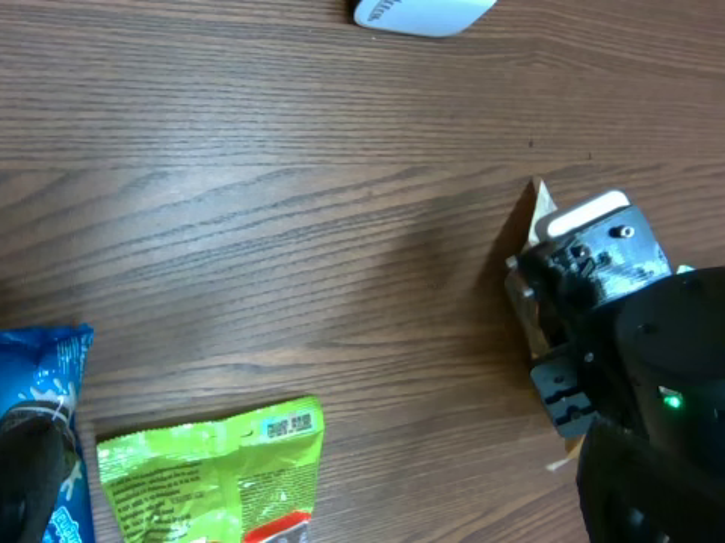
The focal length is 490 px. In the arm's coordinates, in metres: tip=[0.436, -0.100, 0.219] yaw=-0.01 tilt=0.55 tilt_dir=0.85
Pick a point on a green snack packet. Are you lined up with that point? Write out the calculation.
Green snack packet: pixel (209, 481)
Where the gripper would land: (175, 309)
Gap right in the picture ≈ 0.016 m
Gap up in the picture ≈ -0.106 m
Picture right, in the arm's axes = (cos(yaw), sin(yaw)) = (cos(-0.01), sin(-0.01)) = (1.000, -0.010)
Picture up, in the arm's axes = (-sin(yaw), cos(yaw)) = (0.010, 1.000)
Move = gap right × picture right + gap up × picture up = 0.016 × (1.000, -0.010) + (-0.106) × (0.010, 1.000) = (0.015, -0.106) m
Goal = tip + move = (0.436, -0.100) + (0.015, -0.106) = (0.451, -0.206) m
Length of the move = √(0.015² + (-0.106)²) = 0.107 m
Lined up (within 0.02 m)? 0.107 ≥ 0.02, so no
